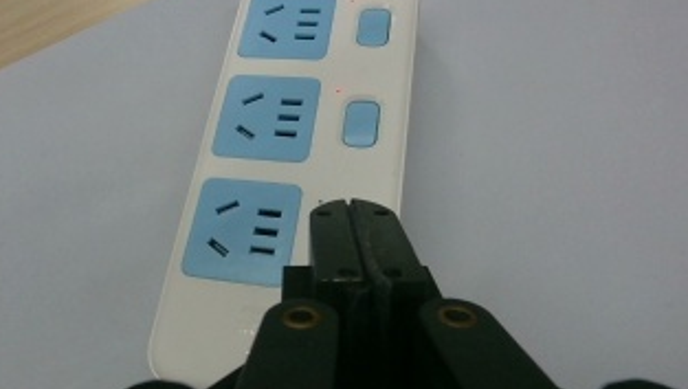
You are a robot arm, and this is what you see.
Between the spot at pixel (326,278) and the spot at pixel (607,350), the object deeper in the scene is the spot at pixel (607,350).
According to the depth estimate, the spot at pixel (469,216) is 7.0 inches from the camera.
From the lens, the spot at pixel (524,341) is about 6.3 inches away.
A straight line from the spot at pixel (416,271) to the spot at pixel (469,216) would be 4.0 inches long.
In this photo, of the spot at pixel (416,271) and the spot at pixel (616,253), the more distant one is the spot at pixel (616,253).
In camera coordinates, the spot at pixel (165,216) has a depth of 7.3 inches.
